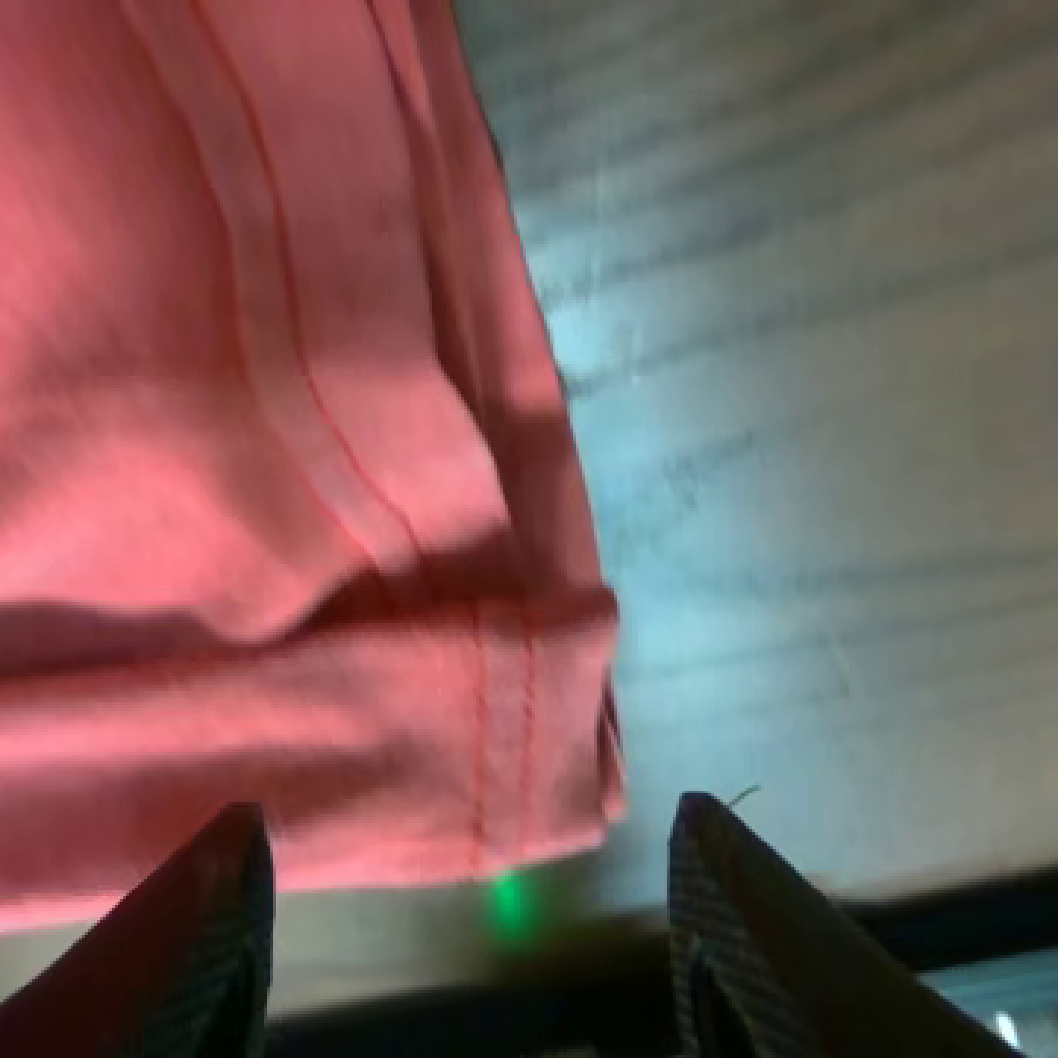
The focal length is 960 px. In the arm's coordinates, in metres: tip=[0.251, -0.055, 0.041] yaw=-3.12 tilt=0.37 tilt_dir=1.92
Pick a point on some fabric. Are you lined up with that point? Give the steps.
Fabric: pixel (66, 518)
Going straight down, the gripper lands at: (431, 621)
Offset right in the picture ≈ -0.041 m
Offset up in the picture ≈ 0.016 m
Picture right, in the arm's axes = (cos(yaw), sin(yaw)) = (cos(-3.12), sin(-3.12)) = (-1.000, -0.022)
Picture up, in the arm's axes = (-sin(yaw), cos(yaw)) = (0.022, -1.000)
Move = offset right × picture right + offset up × picture up = -0.041 × (-1.000, -0.022) + 0.016 × (0.022, -1.000) = (0.041, -0.015) m
Target = tip + move = (0.251, -0.055) + (0.041, -0.015) = (0.292, -0.070) m
Distance to move = √(0.041² + (-0.015)²) = 0.044 m
Lined up (within 0.02 m)? 0.044 ≥ 0.02, so no
